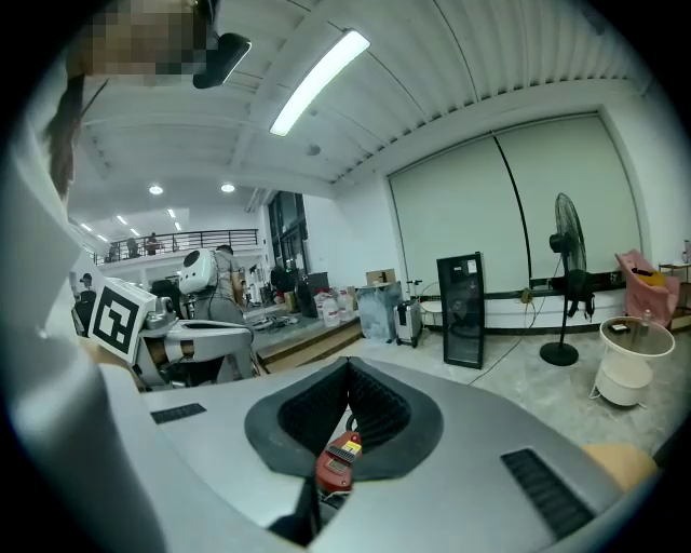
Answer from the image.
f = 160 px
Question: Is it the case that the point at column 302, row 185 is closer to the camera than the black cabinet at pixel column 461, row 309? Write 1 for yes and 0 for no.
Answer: 0

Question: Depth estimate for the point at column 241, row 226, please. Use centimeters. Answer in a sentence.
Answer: The z-distance from the camera to the point at column 241, row 226 is 654 cm.

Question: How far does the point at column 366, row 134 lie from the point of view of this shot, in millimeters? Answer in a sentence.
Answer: The point at column 366, row 134 lies at roughly 1889 mm from the camera.

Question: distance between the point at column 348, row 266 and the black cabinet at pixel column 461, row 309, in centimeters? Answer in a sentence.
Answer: The distance of the point at column 348, row 266 from the black cabinet at pixel column 461, row 309 is about 234 cm.

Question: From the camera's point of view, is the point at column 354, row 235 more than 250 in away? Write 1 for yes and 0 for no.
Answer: 0

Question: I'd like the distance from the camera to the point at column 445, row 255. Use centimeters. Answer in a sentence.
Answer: The point at column 445, row 255 appears at a camera distance of 217 cm.

